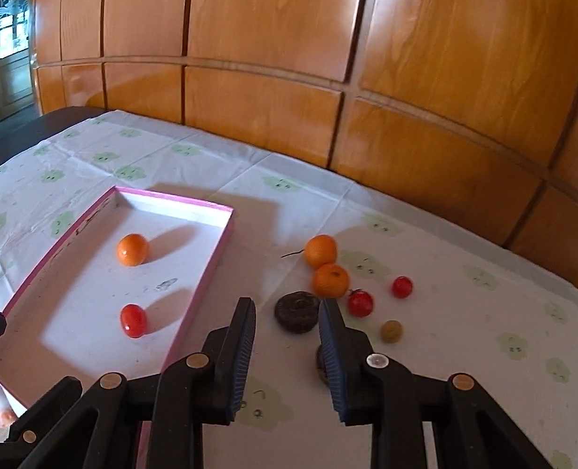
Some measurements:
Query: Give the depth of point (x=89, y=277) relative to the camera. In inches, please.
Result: ~10.3 inches
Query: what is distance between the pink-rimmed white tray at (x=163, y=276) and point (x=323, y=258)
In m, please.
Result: ~0.174 meters
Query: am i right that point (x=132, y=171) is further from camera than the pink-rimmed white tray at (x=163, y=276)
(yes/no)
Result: yes
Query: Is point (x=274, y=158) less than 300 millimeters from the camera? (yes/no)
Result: no
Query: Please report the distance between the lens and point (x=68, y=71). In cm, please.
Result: ~72.9 centimeters
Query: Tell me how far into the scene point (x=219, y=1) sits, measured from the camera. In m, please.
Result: ~0.420 meters
